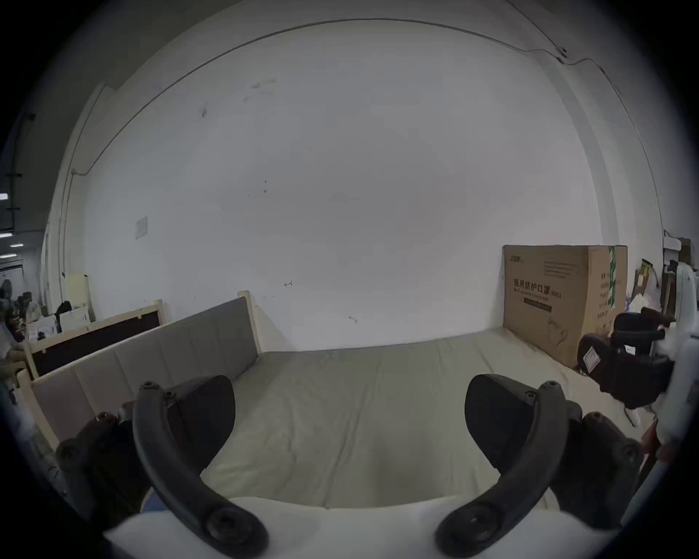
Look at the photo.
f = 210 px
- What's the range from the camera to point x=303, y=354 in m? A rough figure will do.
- Roughly 1.08 m.
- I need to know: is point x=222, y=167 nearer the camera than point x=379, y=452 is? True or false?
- False.
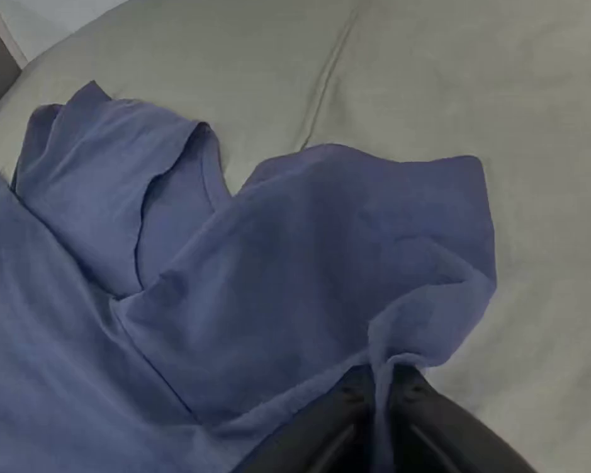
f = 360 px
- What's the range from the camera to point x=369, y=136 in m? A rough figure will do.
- Roughly 0.22 m.
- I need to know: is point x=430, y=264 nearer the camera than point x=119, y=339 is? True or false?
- True.
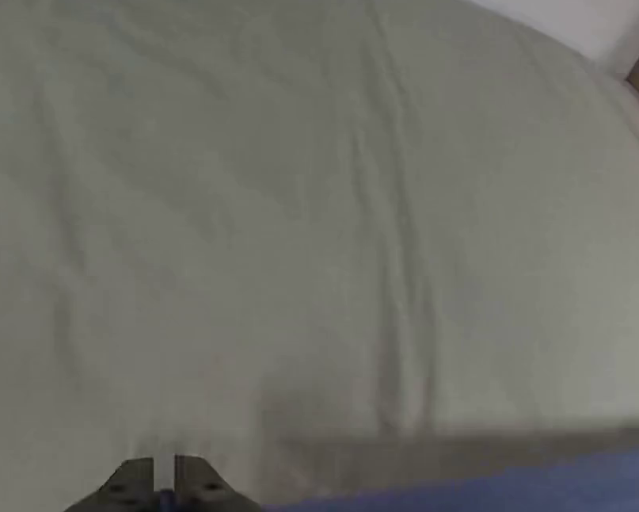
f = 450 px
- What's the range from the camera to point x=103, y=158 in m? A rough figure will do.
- Roughly 0.24 m.
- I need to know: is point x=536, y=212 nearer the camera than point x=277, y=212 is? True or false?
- False.
